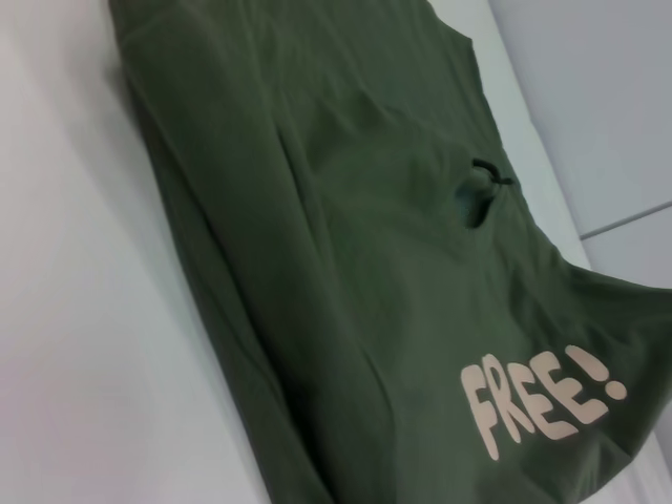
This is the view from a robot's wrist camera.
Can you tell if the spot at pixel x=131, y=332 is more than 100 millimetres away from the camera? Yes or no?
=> Yes.
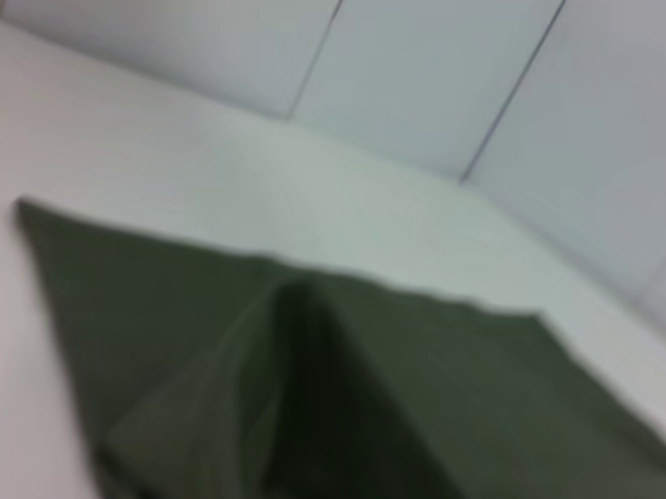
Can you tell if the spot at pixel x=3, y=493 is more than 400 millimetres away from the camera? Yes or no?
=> No.
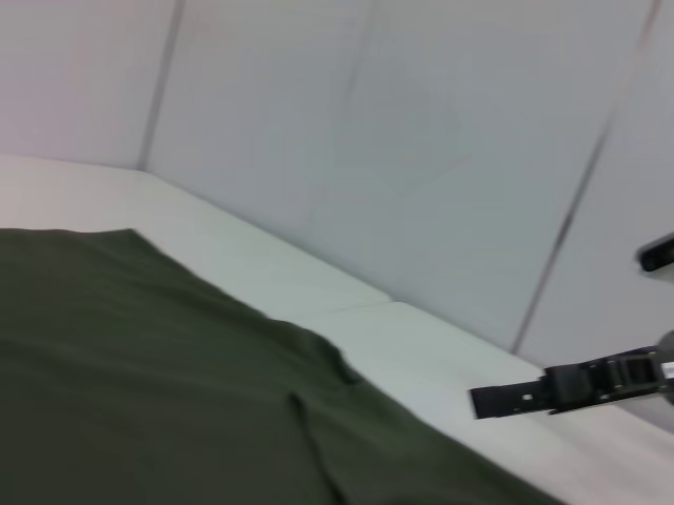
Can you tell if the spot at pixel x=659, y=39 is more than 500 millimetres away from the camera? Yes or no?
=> Yes.
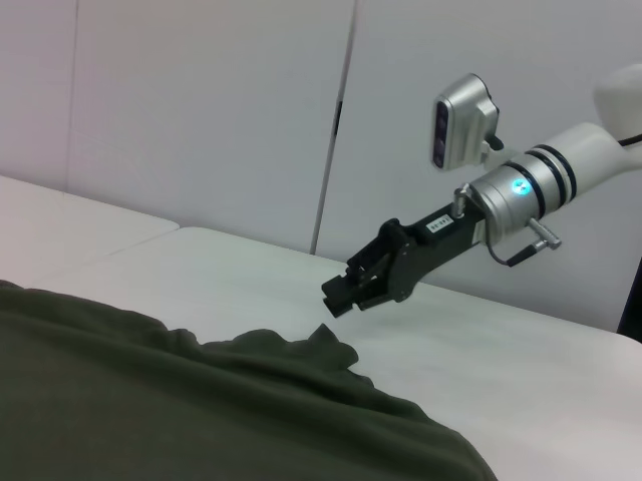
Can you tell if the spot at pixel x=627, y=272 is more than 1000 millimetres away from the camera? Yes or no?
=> No.
